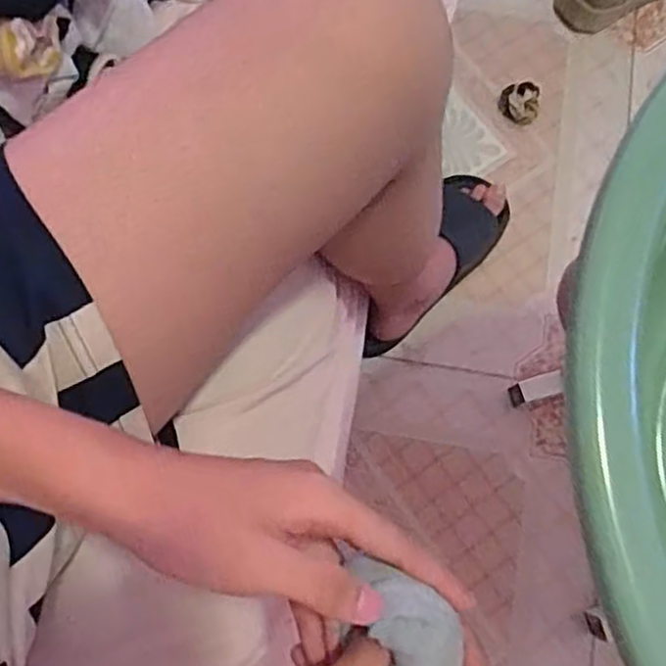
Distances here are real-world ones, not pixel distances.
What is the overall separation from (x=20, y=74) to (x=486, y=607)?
696 mm

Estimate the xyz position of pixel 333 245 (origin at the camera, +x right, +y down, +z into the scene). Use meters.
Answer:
(0.000, -0.061, 0.475)

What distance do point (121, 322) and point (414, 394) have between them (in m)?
0.537

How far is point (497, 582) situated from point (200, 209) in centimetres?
62.1

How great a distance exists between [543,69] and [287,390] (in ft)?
2.263

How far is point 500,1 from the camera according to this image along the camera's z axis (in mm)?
975

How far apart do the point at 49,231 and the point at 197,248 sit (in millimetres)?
67

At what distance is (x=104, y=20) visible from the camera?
1.624ft

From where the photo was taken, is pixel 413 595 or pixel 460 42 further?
pixel 460 42

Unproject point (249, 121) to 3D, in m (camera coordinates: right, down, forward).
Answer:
(-0.039, -0.098, 0.318)

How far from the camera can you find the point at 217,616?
43.5 cm

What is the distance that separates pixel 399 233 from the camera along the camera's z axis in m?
0.490

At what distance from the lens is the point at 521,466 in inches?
31.70

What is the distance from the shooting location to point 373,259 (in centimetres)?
51.6

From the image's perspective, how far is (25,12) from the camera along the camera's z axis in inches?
16.79

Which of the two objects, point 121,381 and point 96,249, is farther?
point 121,381

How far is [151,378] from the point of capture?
14.30 inches

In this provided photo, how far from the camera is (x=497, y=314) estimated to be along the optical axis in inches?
33.91

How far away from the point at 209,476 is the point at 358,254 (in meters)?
0.251

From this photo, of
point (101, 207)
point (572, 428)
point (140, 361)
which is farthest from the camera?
point (140, 361)

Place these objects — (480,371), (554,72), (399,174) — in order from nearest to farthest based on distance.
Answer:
(399,174)
(480,371)
(554,72)

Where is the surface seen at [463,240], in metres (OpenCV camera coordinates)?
(0.161, -0.114, 0.844)

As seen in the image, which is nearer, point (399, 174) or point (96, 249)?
point (96, 249)
